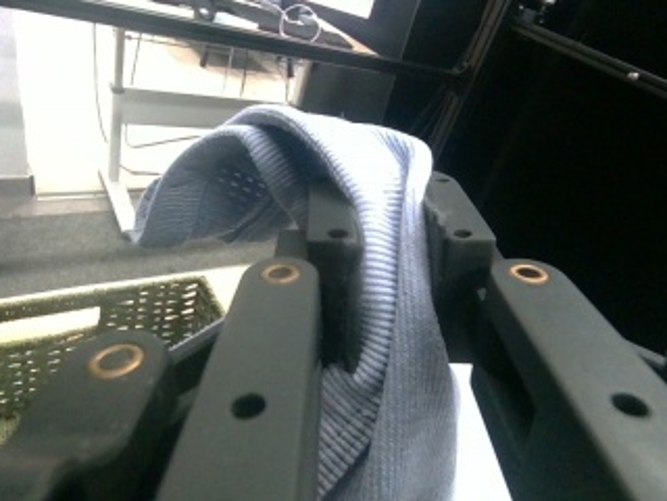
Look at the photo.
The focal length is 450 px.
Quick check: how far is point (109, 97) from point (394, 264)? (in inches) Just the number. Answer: 71.4
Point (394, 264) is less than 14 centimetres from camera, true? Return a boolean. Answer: true
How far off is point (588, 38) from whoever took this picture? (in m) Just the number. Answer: 1.318
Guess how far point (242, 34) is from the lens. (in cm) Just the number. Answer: 110.0
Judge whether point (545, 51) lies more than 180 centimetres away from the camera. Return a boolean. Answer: false
